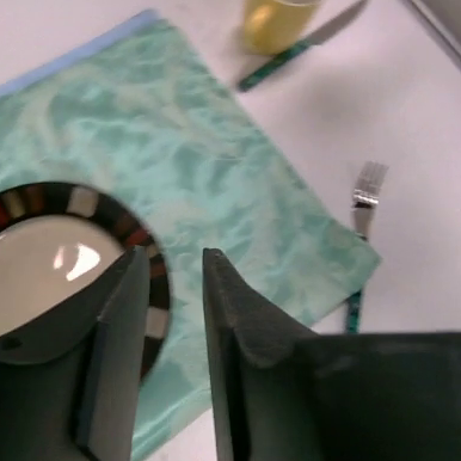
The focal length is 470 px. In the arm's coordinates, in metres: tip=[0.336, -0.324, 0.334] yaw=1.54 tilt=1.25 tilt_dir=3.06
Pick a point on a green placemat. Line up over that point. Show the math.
Green placemat: at (135, 121)
Going straight down, the gripper lands at: (140, 336)
Gap right in the picture ≈ -0.013 m
Gap up in the picture ≈ 0.224 m
Picture right, in the arm's axes = (cos(yaw), sin(yaw)) = (cos(1.54), sin(1.54)) = (0.031, 1.000)
Picture up, in the arm's axes = (-sin(yaw), cos(yaw)) = (-1.000, 0.031)
Move = gap right × picture right + gap up × picture up = -0.013 × (0.031, 1.000) + 0.224 × (-1.000, 0.031) = (-0.224, -0.006) m
Goal = tip + move = (0.336, -0.324) + (-0.224, -0.006) = (0.112, -0.330) m
Length of the move = √((-0.224)² + (-0.006)²) = 0.224 m
Lined up already (within 0.02 m)? 0.224 ≥ 0.02, so no
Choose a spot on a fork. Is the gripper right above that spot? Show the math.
Fork: at (367, 191)
Going straight down, the gripper lands at: (140, 336)
Gap right in the picture ≈ 0.247 m
Gap up in the picture ≈ 0.157 m
Picture right, in the arm's axes = (cos(yaw), sin(yaw)) = (cos(1.54), sin(1.54)) = (0.031, 1.000)
Picture up, in the arm's axes = (-sin(yaw), cos(yaw)) = (-1.000, 0.031)
Move = gap right × picture right + gap up × picture up = 0.247 × (0.031, 1.000) + 0.157 × (-1.000, 0.031) = (-0.149, 0.252) m
Goal = tip + move = (0.336, -0.324) + (-0.149, 0.252) = (0.187, -0.072) m
Length of the move = √((-0.149)² + 0.252²) = 0.293 m
Lined up (within 0.02 m)? 0.293 ≥ 0.02, so no
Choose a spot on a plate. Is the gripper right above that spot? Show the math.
Plate: at (40, 240)
Going straight down, the gripper lands at: (140, 336)
Gap right in the picture ≈ -0.099 m
Gap up in the picture ≈ 0.088 m
Picture right, in the arm's axes = (cos(yaw), sin(yaw)) = (cos(1.54), sin(1.54)) = (0.031, 1.000)
Picture up, in the arm's axes = (-sin(yaw), cos(yaw)) = (-1.000, 0.031)
Move = gap right × picture right + gap up × picture up = -0.099 × (0.031, 1.000) + 0.088 × (-1.000, 0.031) = (-0.091, -0.096) m
Goal = tip + move = (0.336, -0.324) + (-0.091, -0.096) = (0.245, -0.420) m
Length of the move = √((-0.091)² + (-0.096)²) = 0.132 m
Lined up (within 0.02 m)? 0.132 ≥ 0.02, so no
